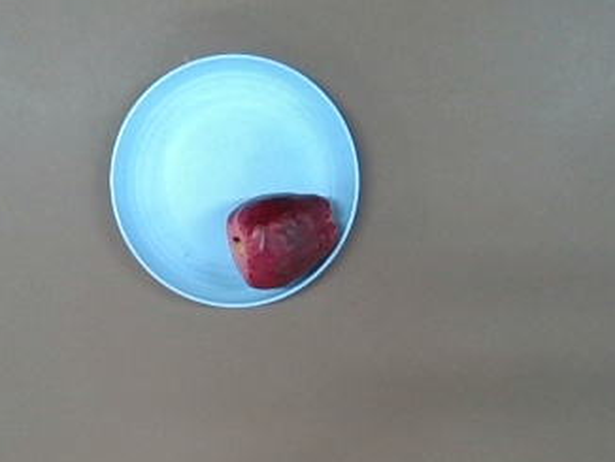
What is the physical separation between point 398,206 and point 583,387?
22.5 cm

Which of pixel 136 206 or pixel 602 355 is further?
pixel 602 355

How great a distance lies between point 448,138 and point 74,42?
1.012 ft

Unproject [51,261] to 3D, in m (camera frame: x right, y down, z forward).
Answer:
(-0.216, 0.025, 0.605)

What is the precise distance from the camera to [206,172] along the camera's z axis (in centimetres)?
60.2

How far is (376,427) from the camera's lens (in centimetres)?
63.0

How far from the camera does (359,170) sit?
0.611 metres

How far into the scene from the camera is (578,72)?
24.09 inches

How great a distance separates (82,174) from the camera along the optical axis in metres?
0.601

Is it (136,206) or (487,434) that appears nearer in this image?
(136,206)

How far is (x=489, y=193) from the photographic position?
0.617m

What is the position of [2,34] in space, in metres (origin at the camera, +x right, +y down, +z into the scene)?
(-0.244, -0.156, 0.589)

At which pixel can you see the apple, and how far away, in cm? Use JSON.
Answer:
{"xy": [283, 238], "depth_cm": 56.4}

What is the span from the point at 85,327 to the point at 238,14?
0.936ft

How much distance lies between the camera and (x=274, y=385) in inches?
24.52

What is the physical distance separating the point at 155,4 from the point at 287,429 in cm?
36.7

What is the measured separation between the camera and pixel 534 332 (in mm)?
628
